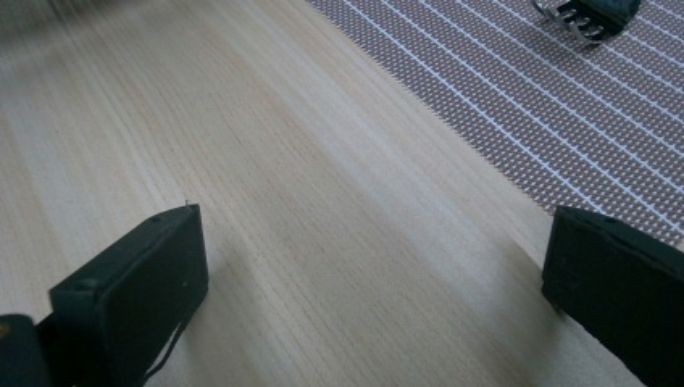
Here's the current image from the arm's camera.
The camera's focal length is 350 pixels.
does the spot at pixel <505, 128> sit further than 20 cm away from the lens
No
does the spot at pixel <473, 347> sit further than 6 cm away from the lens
Yes
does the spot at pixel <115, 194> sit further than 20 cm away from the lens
No
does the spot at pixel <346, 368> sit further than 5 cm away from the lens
Yes
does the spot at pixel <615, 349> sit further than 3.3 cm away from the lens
Yes
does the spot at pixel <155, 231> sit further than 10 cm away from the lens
No
